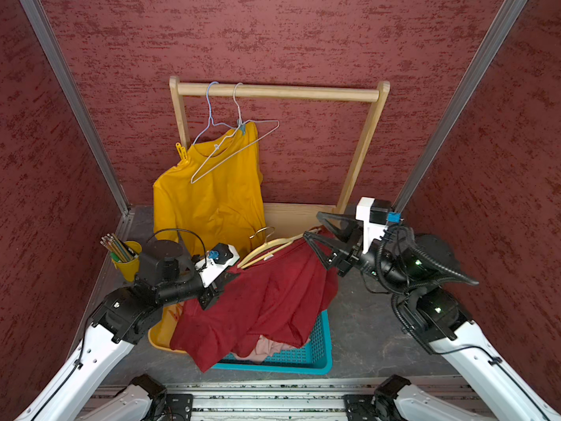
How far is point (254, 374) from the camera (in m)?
0.810
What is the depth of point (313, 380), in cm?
81.8
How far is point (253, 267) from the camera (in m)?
0.648
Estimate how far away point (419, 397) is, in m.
0.609
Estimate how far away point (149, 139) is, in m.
1.013
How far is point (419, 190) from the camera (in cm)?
112.5
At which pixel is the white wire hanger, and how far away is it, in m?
(252, 142), 0.917 m
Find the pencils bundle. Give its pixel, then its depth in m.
(112, 243), 0.895 m
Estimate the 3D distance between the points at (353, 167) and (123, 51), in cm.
74.1
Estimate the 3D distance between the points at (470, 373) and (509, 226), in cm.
51.6
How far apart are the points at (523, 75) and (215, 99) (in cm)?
80.5
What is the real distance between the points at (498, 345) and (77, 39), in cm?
141.8
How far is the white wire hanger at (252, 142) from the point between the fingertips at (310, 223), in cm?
47.3
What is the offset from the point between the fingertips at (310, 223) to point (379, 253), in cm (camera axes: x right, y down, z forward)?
11.0, 5.3, -5.1
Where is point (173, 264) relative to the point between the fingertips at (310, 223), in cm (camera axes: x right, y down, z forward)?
-24.6, 7.1, -6.4
